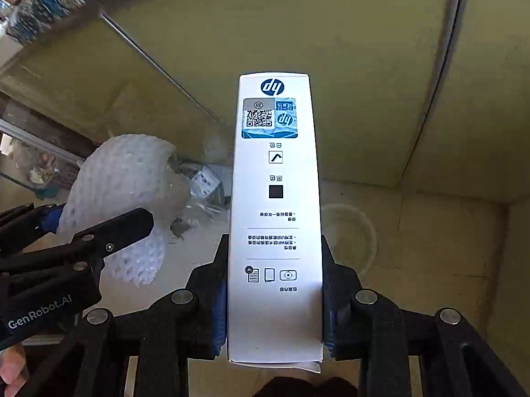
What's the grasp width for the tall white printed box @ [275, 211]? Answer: 0.032 m.
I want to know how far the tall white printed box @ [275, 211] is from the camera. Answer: 0.099 m.
